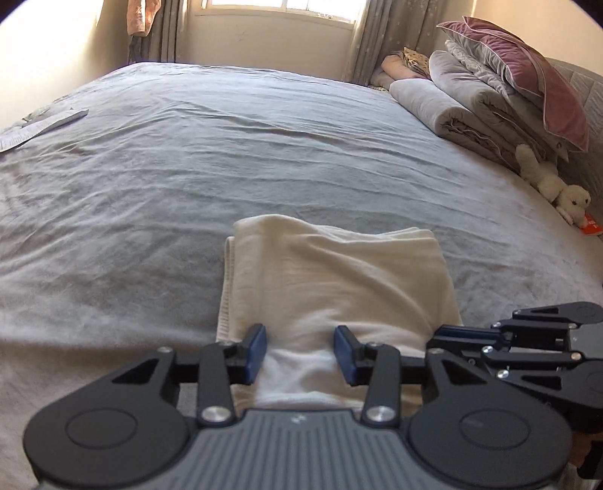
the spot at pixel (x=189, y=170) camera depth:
30.5 cm
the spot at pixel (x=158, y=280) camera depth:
18.6 cm
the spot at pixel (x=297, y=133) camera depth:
45.9 cm
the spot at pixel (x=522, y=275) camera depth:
28.3 cm
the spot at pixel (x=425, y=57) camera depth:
161.1 cm
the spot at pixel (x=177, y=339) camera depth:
15.6 cm
